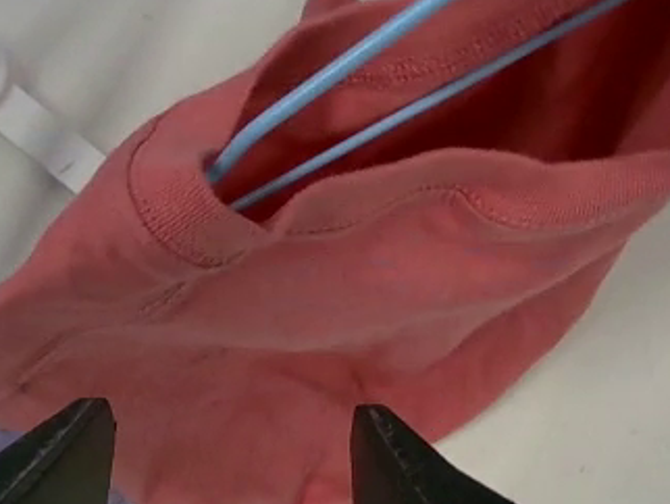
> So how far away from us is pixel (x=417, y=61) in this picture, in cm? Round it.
About 21 centimetres
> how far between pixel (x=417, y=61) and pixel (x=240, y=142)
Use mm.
About 53 millimetres
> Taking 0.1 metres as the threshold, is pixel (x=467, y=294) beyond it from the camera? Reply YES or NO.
YES
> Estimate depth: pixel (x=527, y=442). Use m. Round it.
About 0.46 metres
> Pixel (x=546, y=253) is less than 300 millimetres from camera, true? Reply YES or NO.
YES
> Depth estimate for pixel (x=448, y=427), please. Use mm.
About 444 millimetres
